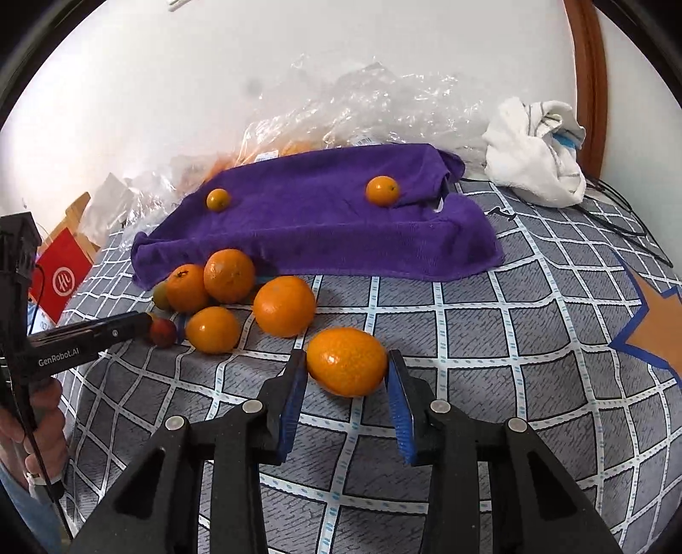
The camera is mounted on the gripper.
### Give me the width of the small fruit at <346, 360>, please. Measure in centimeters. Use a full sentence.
The true width of the small fruit at <346, 360> is 3.4 centimeters.

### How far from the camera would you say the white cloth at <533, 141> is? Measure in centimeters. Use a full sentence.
Measured from the camera, the white cloth at <533, 141> is 19.1 centimeters away.

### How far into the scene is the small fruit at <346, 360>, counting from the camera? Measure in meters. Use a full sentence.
From where the picture was taken, the small fruit at <346, 360> is about 0.102 meters away.

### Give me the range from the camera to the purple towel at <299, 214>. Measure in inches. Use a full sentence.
Along the camera's viewing axis, the purple towel at <299, 214> is 10.5 inches out.

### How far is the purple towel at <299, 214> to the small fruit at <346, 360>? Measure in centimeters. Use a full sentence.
The direct distance between the purple towel at <299, 214> and the small fruit at <346, 360> works out to 20.4 centimeters.

